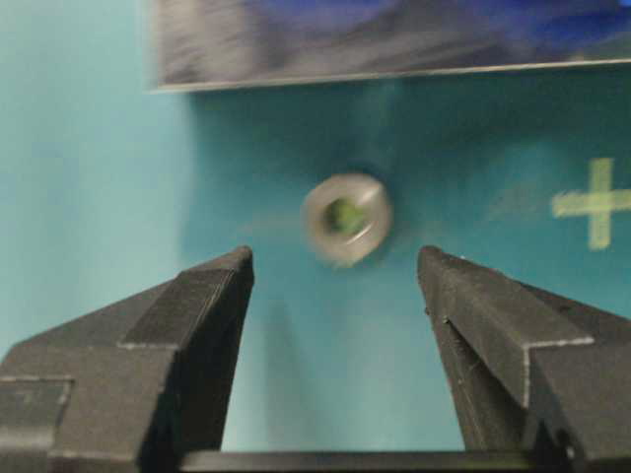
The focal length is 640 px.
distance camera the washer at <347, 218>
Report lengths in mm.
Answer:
185 millimeters
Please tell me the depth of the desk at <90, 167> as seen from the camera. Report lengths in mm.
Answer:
185 millimeters
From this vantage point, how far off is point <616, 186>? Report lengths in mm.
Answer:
184 millimeters
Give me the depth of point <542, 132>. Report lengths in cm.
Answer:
18.2 centimeters
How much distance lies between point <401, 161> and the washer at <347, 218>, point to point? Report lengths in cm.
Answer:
2.2 centimeters
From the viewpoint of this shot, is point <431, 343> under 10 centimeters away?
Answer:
no
